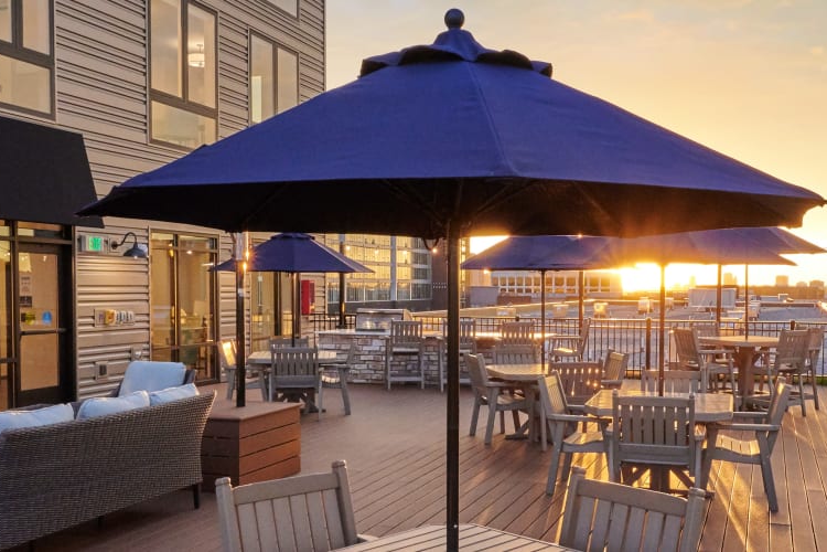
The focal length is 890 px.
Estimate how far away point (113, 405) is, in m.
5.098
